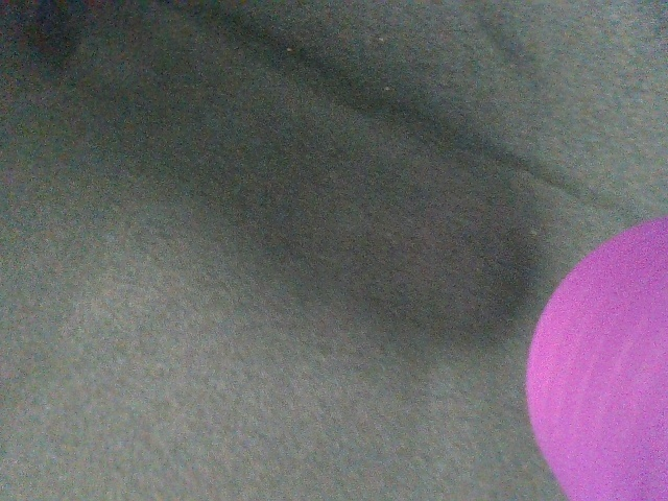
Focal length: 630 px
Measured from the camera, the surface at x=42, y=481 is 18.4 centimeters away.
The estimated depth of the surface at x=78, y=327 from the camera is 18.3 centimeters.
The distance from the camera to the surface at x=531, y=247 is 18.0 centimeters.
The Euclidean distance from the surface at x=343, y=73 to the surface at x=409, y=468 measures 11.4 centimeters.
